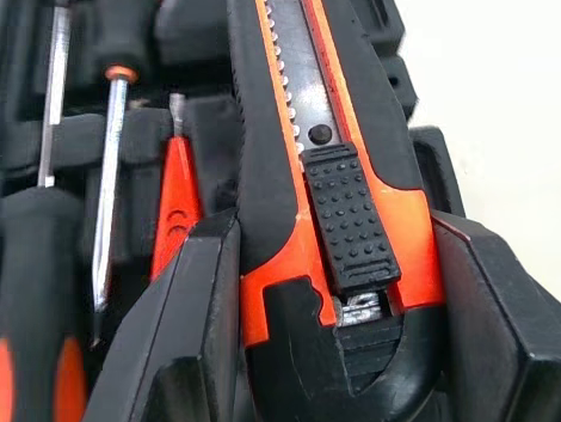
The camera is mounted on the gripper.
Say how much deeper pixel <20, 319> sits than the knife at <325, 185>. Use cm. 3cm
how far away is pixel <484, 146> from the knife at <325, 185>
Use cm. 10cm
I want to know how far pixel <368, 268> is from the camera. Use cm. 8cm
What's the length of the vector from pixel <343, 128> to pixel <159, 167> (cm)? 7cm
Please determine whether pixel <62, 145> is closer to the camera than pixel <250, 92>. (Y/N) N
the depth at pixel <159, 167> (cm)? 15cm
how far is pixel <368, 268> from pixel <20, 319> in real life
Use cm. 9cm
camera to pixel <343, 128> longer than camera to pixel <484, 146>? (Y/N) N
